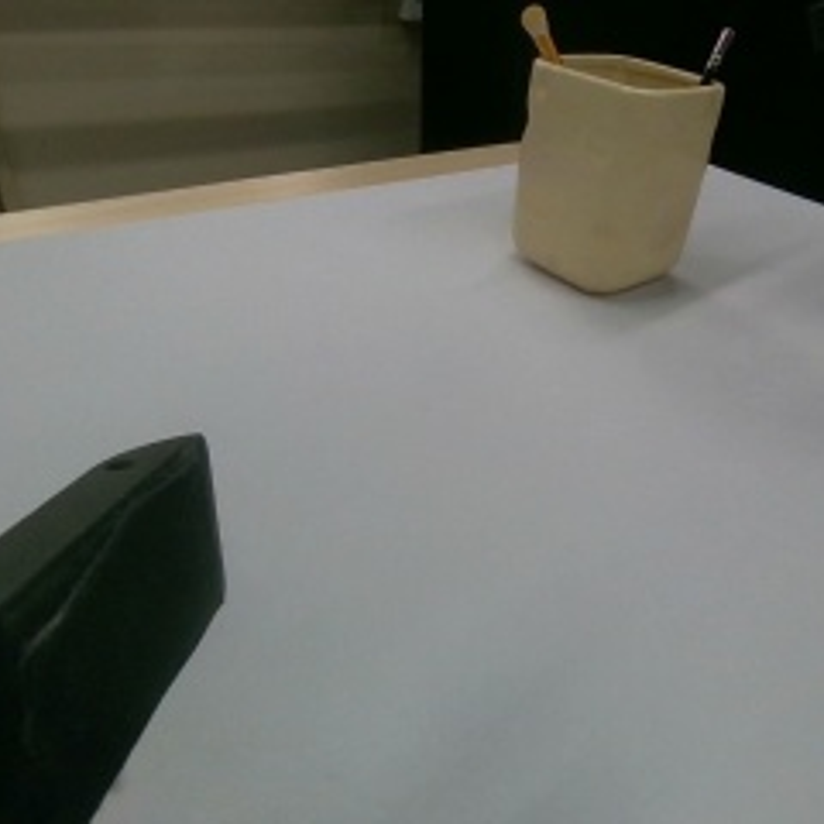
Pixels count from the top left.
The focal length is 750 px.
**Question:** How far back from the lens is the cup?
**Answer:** It's about 0.36 metres away.

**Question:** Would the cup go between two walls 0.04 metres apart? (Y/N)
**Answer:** N

